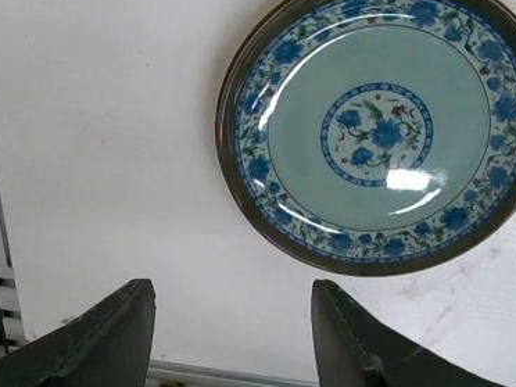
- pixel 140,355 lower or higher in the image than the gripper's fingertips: lower
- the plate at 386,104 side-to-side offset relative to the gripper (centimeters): right by 7.1
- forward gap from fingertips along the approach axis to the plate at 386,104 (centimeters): 12.5
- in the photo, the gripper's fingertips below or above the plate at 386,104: below
